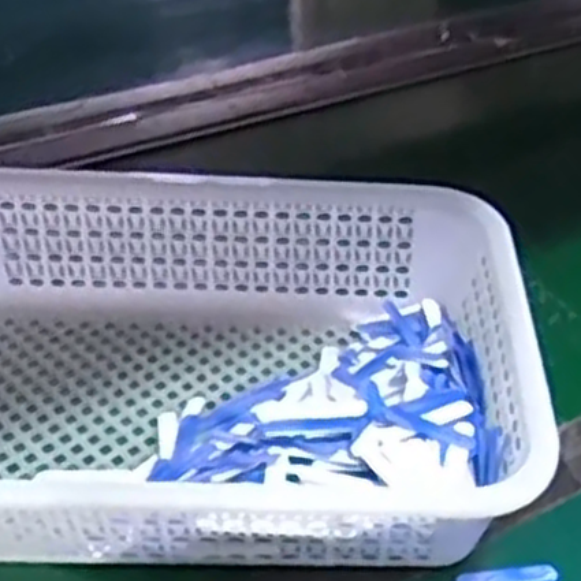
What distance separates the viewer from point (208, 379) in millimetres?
625

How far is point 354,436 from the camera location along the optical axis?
54.2 centimetres

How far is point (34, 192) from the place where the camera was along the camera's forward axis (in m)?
0.651

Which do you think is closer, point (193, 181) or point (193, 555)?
point (193, 555)

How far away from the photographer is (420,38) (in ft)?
3.196

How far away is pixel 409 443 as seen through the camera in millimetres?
526

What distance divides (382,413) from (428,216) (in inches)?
5.86

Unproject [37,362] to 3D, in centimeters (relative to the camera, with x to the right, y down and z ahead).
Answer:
(-14.9, 4.4, 63.5)

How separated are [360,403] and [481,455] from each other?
79 mm

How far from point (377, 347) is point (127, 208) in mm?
176

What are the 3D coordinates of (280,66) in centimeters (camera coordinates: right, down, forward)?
(-0.7, -19.9, 94.8)

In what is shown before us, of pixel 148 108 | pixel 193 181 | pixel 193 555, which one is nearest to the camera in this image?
pixel 193 555

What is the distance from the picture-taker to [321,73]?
93.9cm

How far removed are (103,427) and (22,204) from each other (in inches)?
5.99

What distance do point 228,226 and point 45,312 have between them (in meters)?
0.127

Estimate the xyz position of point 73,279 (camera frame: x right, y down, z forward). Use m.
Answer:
(-0.135, -0.006, 0.672)

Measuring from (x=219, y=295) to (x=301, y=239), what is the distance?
64mm

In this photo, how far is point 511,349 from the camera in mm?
535

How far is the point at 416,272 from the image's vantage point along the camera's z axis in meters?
0.656

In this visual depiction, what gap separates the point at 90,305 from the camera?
26.38 inches

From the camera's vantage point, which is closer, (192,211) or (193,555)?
(193,555)

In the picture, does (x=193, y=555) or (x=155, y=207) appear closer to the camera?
(x=193, y=555)

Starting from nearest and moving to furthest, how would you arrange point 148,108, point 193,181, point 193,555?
point 193,555 < point 193,181 < point 148,108
